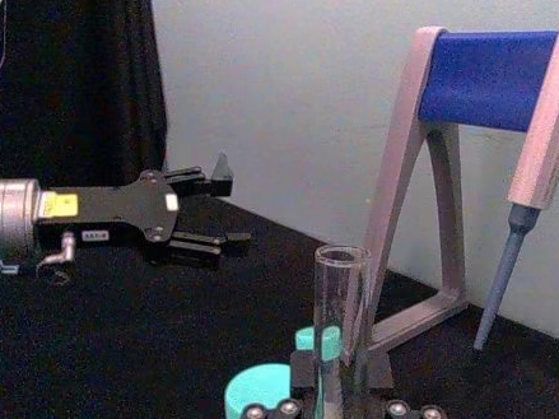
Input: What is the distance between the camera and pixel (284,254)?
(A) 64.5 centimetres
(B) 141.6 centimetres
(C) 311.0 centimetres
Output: (A)
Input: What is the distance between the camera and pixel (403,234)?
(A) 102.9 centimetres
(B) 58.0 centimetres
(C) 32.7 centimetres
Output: (B)
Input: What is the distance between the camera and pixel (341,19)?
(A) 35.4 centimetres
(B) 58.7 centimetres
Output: (B)
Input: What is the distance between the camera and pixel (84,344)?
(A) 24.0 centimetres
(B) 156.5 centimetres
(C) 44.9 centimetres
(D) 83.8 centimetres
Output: (C)
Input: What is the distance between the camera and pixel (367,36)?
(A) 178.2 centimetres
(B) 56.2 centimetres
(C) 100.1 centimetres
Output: (B)
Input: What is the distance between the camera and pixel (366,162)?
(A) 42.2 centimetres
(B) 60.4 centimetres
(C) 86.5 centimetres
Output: (B)
